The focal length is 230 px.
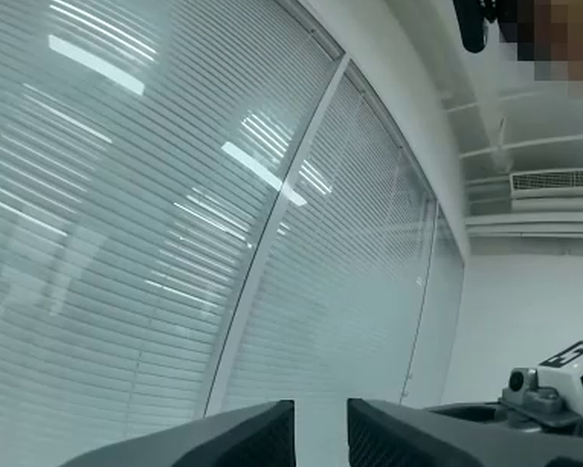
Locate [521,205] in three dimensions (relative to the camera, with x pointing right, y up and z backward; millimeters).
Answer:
(2278, 431, -1743)

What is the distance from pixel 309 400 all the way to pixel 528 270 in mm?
2709

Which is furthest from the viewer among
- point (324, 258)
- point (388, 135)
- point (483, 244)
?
point (483, 244)

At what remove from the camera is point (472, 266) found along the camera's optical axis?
2.165 meters

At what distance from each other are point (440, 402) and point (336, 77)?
2.531m

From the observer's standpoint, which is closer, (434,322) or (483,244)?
(434,322)

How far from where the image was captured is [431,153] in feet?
4.954

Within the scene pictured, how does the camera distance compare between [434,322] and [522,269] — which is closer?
[434,322]

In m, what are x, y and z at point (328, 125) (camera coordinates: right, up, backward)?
(0.130, 0.402, -0.845)

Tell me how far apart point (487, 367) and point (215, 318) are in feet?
7.847

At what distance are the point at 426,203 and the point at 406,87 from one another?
787 mm

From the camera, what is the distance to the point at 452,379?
1556 millimetres

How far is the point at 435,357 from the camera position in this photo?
4.559 feet

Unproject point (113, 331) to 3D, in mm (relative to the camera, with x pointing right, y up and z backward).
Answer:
(-343, -166, -357)

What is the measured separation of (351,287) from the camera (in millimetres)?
812

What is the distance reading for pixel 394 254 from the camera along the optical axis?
105.1 centimetres

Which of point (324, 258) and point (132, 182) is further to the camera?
point (324, 258)

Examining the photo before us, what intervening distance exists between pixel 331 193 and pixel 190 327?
607mm

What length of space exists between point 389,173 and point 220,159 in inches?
34.37

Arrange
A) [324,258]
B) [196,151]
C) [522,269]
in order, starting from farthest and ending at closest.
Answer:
[522,269], [324,258], [196,151]

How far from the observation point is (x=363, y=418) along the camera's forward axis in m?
0.065

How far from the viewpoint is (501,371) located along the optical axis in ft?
4.350

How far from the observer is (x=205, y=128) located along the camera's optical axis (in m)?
0.530
